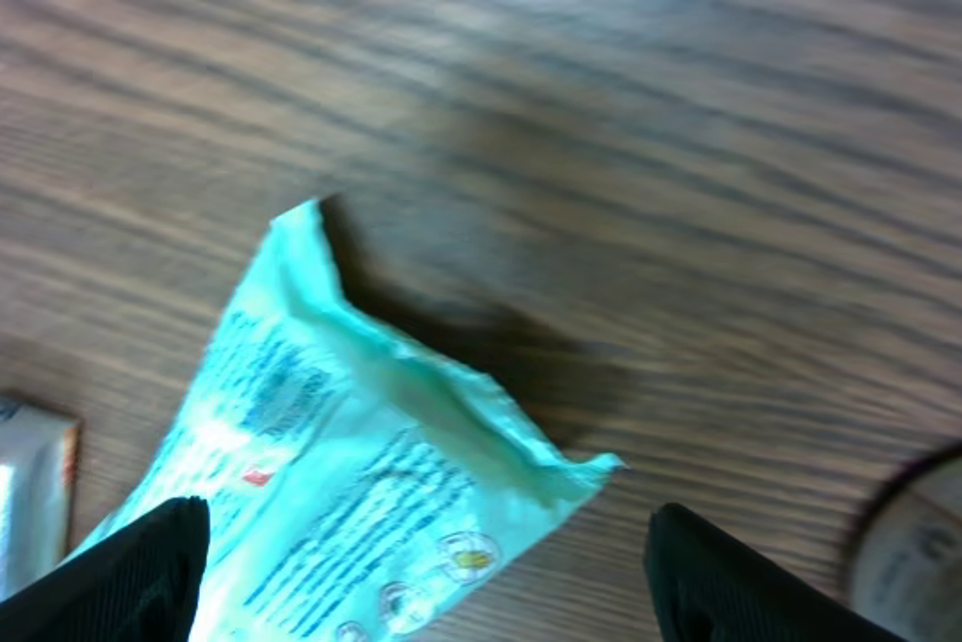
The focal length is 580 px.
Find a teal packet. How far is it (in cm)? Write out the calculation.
Position in the image: (376, 473)
Edge pixels: (197, 375), (461, 599)
Apparent size = sqrt((461 - 197)^2 + (599 - 375)^2) = 346 px
Actual size ≈ 6.9 cm
Distance from the camera = focal length * actual size / apparent size = 580 * 6.9 / 346 = 11.6 cm
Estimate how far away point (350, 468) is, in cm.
10.9
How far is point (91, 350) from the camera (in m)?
0.14
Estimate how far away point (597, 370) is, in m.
0.12
